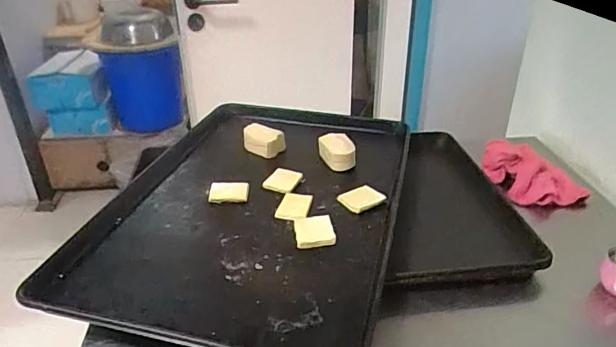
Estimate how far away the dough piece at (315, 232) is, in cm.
67.7
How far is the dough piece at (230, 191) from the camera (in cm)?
76.0
